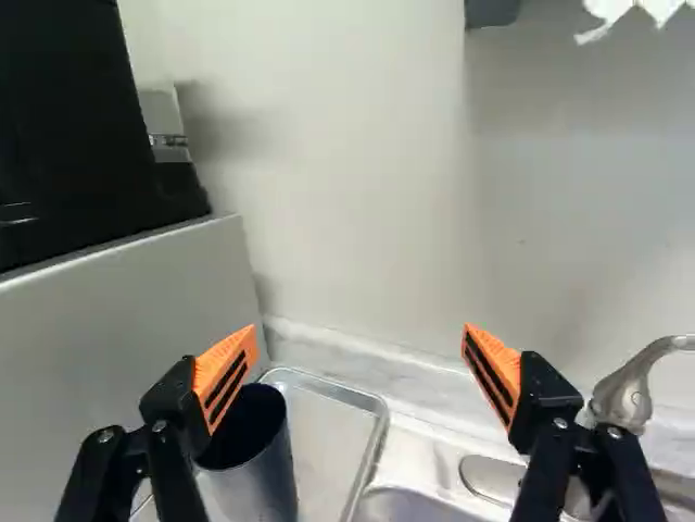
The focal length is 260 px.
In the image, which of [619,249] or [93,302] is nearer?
[93,302]

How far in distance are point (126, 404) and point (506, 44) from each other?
0.542 meters

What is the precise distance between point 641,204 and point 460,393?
0.329 metres

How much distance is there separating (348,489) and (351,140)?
463mm

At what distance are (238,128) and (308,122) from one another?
0.127 meters

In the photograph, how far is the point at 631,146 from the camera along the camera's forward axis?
0.828ft

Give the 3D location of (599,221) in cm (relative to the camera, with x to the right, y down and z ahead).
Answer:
(27.0, -5.5, 28.6)

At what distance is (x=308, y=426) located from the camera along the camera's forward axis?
42.3 cm

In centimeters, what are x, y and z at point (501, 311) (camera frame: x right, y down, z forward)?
(20.2, 5.8, 36.5)

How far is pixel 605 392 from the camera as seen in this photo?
0.253m

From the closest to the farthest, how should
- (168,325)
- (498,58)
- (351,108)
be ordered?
(498,58) < (168,325) < (351,108)

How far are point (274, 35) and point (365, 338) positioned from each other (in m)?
0.468

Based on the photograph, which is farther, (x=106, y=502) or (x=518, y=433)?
(x=518, y=433)

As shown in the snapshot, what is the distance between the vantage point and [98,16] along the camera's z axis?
225 millimetres

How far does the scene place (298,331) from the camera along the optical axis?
0.501m

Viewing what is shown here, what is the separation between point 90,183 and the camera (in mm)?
241

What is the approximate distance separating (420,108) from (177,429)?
36.0cm

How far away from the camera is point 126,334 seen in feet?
0.851

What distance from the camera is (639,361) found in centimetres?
23.2

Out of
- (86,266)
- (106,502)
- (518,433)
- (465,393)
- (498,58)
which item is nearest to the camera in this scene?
(106,502)

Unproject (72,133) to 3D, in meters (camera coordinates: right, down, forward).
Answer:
(-0.259, -0.124, 0.225)

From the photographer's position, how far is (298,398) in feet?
1.547

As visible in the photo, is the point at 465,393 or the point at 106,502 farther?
the point at 465,393
